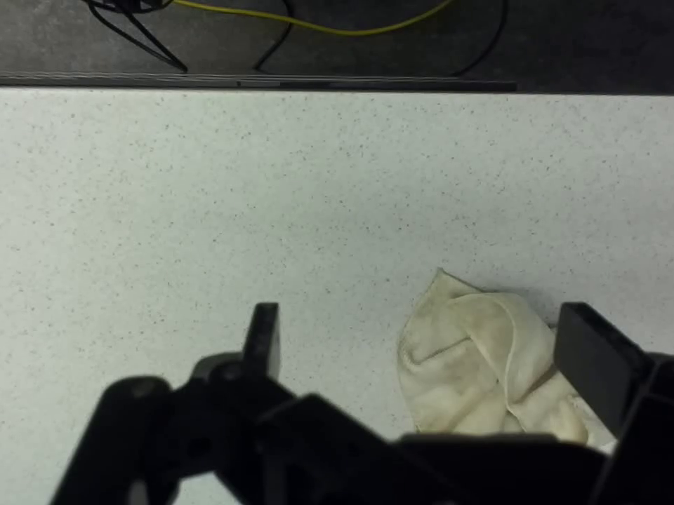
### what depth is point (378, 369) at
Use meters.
0.451 meters

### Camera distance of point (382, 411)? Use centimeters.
46.7 centimeters

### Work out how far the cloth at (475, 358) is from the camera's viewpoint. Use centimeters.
43.7 centimeters

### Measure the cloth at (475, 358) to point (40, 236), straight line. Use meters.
0.363 meters

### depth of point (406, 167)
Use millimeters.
391 millimeters

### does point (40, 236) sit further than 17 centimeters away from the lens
Yes

